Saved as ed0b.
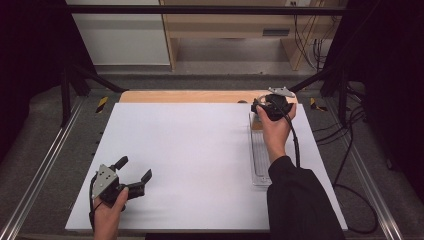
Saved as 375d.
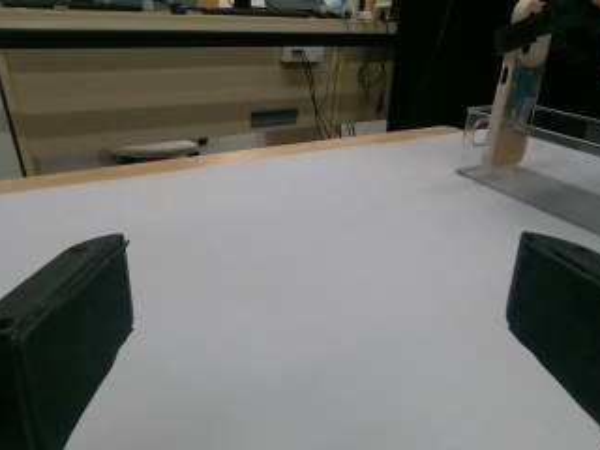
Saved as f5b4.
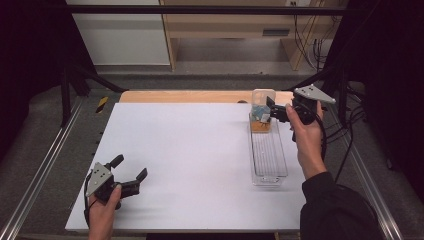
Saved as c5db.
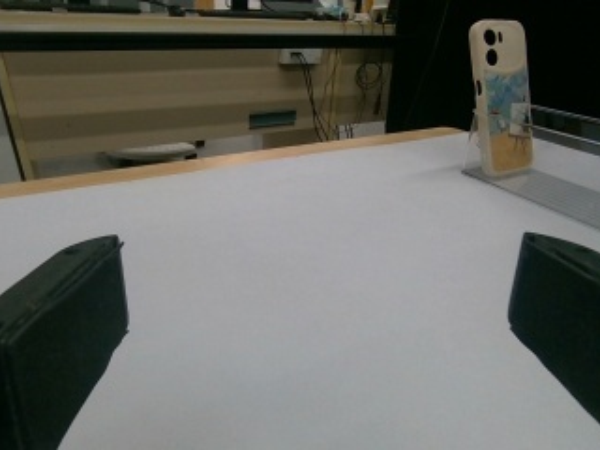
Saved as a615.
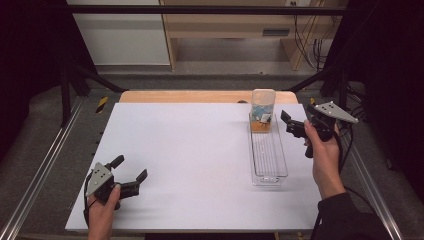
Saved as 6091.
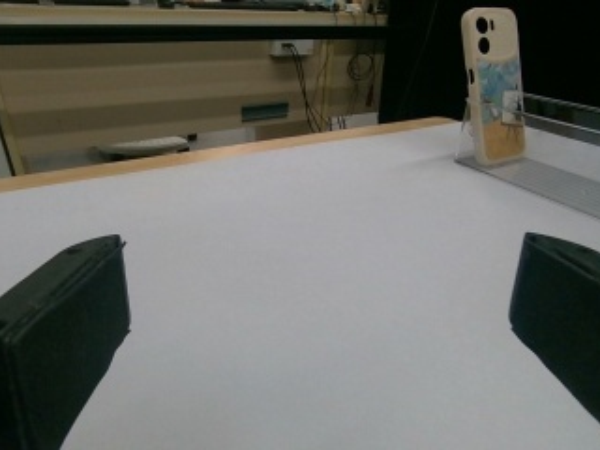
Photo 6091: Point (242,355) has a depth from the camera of 20.9 cm.
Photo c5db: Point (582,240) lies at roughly 35.8 cm from the camera.
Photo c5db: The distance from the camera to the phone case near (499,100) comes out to 46.1 cm.
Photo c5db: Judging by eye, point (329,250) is 31.6 cm from the camera.
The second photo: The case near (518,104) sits 44.8 cm from the camera.
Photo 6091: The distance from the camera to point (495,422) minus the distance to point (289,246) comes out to -11.9 cm.
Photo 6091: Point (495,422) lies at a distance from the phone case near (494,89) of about 38.7 cm.
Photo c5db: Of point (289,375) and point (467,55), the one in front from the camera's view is point (289,375).
